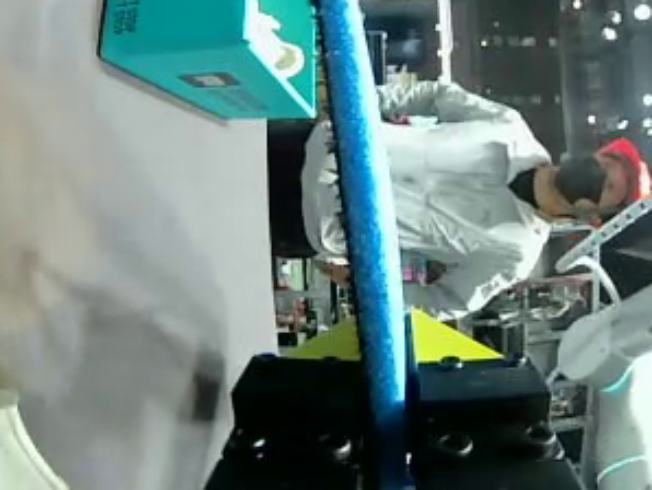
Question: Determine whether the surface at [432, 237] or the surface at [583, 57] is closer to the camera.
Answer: The surface at [432, 237].

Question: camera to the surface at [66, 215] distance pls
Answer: About 1.1 feet.

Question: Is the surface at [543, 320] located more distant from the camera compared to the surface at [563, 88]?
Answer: No.

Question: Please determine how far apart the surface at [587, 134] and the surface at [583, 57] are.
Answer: About 3.8 feet.

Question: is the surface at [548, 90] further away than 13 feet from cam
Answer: Yes.

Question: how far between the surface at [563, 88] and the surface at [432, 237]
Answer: About 19.4 feet.

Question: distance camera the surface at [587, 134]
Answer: About 18.9 feet.

